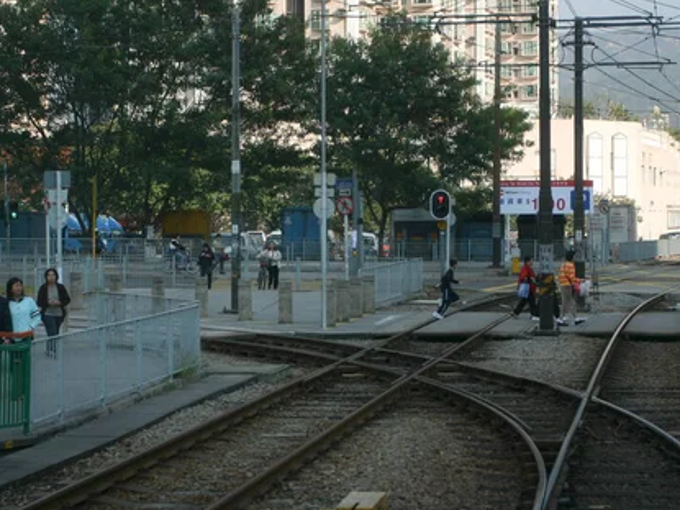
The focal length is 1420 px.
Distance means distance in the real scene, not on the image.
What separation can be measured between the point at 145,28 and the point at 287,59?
7.03 m

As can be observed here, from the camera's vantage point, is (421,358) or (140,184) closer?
(421,358)

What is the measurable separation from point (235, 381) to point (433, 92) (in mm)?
52773

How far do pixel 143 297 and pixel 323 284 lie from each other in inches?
309

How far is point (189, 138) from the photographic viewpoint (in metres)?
61.0

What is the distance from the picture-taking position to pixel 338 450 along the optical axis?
15.0m

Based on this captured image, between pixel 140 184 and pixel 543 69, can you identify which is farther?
pixel 140 184

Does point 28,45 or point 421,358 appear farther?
point 28,45

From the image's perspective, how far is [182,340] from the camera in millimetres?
21400

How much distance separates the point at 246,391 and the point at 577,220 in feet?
75.2

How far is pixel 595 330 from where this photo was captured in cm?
3099

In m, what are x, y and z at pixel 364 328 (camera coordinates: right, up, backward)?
(0.57, -1.70, -32.78)

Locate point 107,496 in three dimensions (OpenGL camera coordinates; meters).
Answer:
(-1.98, -2.05, -12.16)

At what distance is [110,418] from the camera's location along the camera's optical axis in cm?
1698

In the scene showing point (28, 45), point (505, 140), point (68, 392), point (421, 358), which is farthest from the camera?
point (505, 140)

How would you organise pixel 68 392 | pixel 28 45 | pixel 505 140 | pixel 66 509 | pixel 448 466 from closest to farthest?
pixel 66 509 < pixel 448 466 < pixel 68 392 < pixel 28 45 < pixel 505 140

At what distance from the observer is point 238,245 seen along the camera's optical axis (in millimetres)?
38634

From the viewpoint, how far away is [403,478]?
42.8 feet

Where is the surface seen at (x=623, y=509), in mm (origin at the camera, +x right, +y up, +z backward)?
(2269, -2033, -11371)

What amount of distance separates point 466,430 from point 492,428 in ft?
1.00

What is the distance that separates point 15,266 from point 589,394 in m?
31.5

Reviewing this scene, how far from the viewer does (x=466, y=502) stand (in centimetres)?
1172

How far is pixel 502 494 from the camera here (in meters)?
12.1
